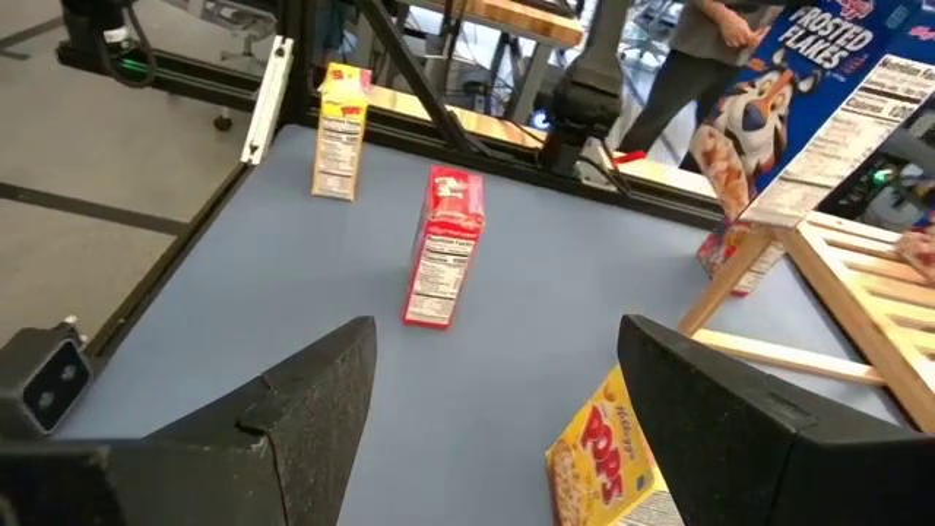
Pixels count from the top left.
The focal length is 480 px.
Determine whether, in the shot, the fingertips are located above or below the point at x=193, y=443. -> above
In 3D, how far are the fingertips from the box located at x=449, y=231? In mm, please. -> roughly 246 mm
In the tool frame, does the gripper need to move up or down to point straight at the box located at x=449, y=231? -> down
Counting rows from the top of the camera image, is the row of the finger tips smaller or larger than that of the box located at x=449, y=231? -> larger
